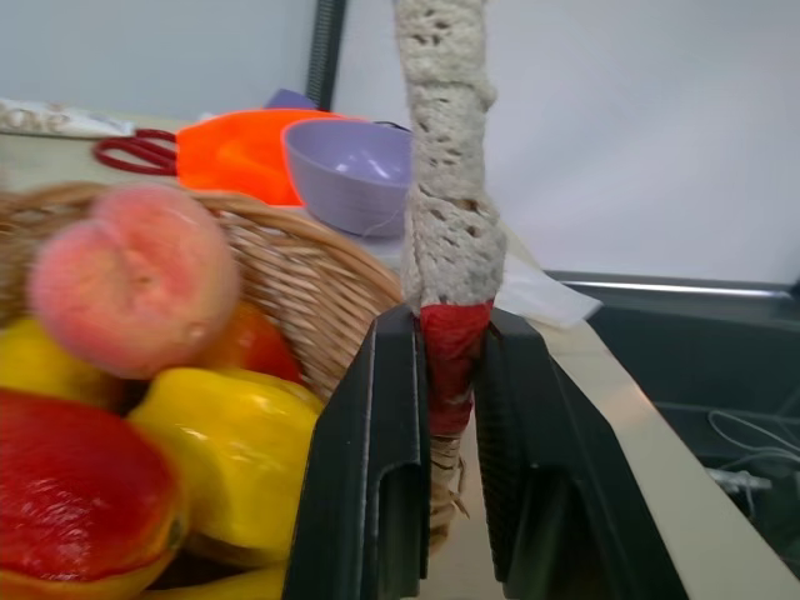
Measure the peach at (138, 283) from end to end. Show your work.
Actual size ≈ 7.1 cm
Edge pixels: (65, 348), (213, 218)
Size in pixels = √((213 - 65)² + (348 - 218)²) = 197 px
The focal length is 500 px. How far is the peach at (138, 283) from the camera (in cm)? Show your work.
Depth = focal length × actual size / size in pixels = 500 × 7.1 / 197 = 18.0 cm
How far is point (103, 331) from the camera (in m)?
0.168
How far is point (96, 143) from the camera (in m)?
0.495
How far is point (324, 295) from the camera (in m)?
0.224
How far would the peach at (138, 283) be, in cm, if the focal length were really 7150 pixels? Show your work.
Depth = focal length × actual size / size in pixels = 7150 × 7.1 / 197 = 257.7 cm
